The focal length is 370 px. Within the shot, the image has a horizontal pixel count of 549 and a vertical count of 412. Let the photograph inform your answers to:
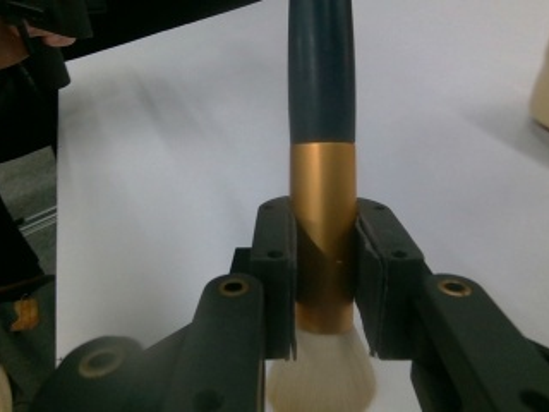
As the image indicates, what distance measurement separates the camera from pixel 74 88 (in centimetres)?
41.5

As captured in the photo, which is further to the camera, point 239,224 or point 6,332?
point 6,332

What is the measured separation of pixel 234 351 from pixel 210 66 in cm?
38.0

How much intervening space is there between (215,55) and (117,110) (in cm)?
12.0

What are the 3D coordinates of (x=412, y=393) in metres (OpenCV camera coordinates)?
(0.057, 0.077, 0.151)

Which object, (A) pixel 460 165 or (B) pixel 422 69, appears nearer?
(A) pixel 460 165

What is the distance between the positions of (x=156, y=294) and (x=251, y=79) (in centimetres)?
22.6

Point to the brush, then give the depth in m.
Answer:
[321,232], 0.077 m

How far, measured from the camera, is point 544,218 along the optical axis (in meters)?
0.19

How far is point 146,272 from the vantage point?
220 millimetres

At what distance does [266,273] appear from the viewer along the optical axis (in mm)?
66

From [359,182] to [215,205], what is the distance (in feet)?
0.31

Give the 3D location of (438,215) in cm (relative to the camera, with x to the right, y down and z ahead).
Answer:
(9.3, 0.5, 20.8)

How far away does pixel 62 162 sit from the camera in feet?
1.04

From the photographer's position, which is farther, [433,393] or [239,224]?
[239,224]

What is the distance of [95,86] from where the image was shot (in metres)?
0.41

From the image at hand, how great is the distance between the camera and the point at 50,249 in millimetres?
1233

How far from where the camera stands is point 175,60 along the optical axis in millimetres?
413
